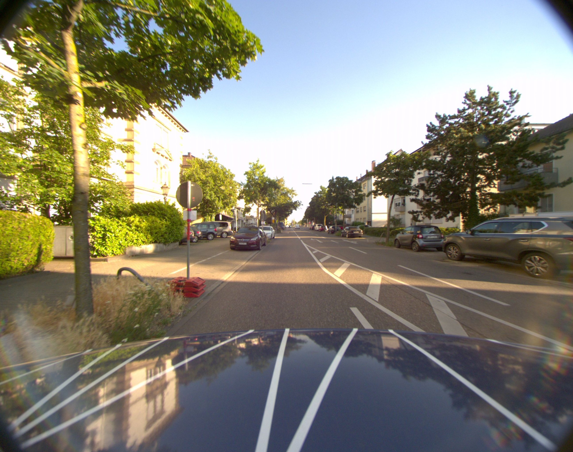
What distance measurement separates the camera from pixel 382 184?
16.6 m

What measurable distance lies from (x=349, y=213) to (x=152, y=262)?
5886 cm

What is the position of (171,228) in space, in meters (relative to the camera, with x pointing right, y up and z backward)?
(-6.57, -0.01, -11.34)

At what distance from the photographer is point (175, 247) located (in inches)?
486

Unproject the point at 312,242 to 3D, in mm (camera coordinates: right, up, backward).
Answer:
(2203, -1224, -17992)

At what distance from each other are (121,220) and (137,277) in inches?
189

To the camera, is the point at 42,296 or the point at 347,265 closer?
the point at 42,296

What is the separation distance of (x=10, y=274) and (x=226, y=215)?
108ft

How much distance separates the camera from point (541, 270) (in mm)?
5710

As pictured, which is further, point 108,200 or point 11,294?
point 108,200

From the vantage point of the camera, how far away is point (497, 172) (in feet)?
41.5

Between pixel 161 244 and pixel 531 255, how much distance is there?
14.9m

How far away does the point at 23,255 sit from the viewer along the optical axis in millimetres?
4977

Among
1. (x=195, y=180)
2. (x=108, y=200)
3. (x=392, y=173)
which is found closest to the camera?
(x=108, y=200)

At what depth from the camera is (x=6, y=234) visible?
4641mm

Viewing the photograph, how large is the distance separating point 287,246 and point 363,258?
6.62m

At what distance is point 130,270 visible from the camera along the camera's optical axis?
7.02 m

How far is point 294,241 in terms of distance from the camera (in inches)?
759

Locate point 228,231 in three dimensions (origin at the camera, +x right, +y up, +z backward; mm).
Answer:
(-6616, -318, -22635)

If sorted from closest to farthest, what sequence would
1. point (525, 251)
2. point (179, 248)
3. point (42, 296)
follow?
point (42, 296) < point (525, 251) < point (179, 248)

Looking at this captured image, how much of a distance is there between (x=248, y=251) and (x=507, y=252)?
11.3 metres

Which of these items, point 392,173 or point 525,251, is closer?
point 525,251

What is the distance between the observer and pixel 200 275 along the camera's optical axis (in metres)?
6.62
